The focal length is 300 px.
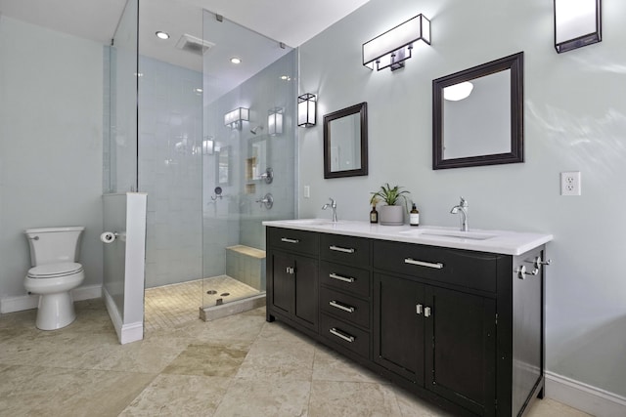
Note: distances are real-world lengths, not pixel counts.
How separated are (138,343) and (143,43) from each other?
9.32 ft

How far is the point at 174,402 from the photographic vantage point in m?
1.49

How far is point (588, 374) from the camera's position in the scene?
4.71 ft

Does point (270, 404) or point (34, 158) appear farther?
point (34, 158)

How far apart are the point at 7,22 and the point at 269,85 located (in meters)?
2.32

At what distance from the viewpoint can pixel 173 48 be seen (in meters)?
3.17

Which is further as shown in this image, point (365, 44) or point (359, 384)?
point (365, 44)

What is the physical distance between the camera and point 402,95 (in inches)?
85.0

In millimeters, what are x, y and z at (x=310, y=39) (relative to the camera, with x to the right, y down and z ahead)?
(-24, -1675, 2980)

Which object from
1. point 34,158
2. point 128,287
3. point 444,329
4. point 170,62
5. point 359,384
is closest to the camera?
point 444,329

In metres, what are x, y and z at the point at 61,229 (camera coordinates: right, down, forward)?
(-2.30, 0.19, 2.74)

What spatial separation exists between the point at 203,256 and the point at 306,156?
138 centimetres

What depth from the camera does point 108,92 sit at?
3102 mm

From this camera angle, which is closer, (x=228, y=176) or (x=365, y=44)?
(x=365, y=44)

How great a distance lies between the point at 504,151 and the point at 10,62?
399 centimetres

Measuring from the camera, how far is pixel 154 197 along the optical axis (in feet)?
11.2

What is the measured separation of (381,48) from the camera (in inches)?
86.4

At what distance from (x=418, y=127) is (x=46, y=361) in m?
2.81

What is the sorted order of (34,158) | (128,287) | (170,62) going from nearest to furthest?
(128,287) < (34,158) < (170,62)

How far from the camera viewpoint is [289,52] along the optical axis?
10.4 ft

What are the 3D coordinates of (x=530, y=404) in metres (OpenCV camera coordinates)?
(1.05, 0.95, 1.45)

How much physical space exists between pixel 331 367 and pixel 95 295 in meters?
2.68

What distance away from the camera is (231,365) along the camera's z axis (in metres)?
1.83
